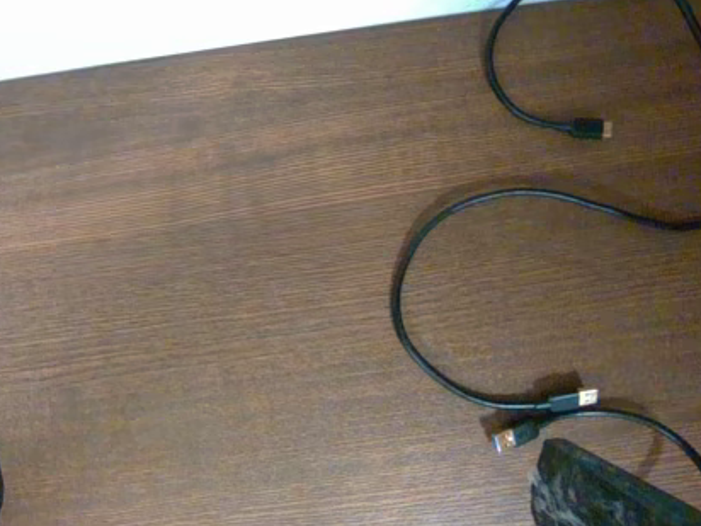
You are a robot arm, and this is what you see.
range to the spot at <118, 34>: 40.0 cm
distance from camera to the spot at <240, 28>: 42.6 cm
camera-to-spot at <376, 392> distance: 38.5 cm
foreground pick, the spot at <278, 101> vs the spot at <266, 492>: The spot at <266, 492>
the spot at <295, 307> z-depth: 39.4 cm
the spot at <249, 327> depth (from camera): 38.7 cm
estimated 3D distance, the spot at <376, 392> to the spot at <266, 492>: 10.0 cm
